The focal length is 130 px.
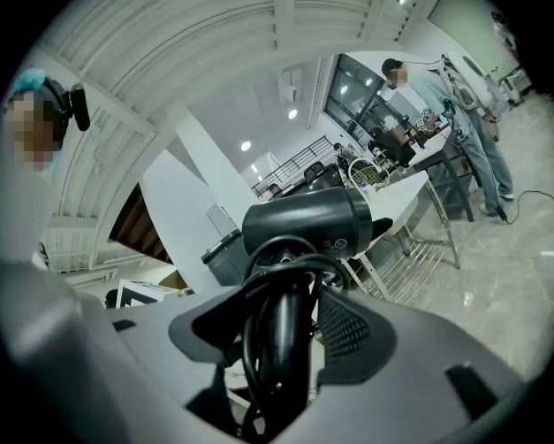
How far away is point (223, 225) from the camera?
219.1 cm

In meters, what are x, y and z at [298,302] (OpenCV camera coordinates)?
(0.015, 0.058, 0.086)

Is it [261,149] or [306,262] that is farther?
[261,149]

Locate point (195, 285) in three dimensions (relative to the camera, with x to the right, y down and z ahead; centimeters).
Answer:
(-81.2, 63.0, 114.4)

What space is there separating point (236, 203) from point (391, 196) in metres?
1.129

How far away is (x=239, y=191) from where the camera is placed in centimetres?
86.3

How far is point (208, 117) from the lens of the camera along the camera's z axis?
3618 millimetres

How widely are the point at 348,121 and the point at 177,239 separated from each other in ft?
25.378

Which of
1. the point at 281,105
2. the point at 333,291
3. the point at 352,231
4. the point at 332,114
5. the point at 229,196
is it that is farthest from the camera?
the point at 332,114

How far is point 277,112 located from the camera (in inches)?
196.83

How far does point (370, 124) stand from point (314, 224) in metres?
6.923

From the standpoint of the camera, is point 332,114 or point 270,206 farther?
point 332,114

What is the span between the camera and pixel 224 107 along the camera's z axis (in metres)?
3.647

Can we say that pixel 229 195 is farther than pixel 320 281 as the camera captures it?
Yes

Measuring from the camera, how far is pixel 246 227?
0.387ft

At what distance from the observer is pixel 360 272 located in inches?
41.95

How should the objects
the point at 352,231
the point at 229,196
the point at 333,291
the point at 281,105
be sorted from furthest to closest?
the point at 281,105 > the point at 229,196 > the point at 352,231 > the point at 333,291

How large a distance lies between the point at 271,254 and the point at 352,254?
0.074 m

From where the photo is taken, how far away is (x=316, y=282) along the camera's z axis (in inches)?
3.63

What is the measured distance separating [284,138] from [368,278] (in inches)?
296.09

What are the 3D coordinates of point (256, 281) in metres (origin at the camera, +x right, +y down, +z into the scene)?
(-0.014, 0.042, 0.088)

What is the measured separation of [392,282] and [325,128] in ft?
26.332

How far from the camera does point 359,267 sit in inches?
41.99
